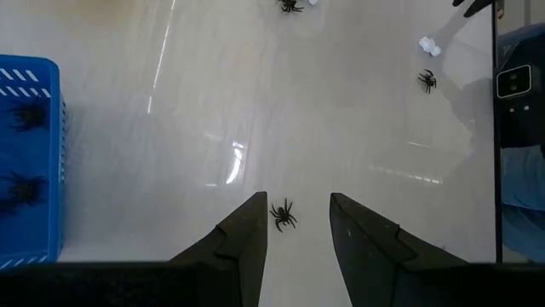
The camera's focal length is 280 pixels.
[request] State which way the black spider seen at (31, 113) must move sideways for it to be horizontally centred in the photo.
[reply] right
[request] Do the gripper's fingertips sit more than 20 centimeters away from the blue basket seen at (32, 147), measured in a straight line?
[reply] Yes
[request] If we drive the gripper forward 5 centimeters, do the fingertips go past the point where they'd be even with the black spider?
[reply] No
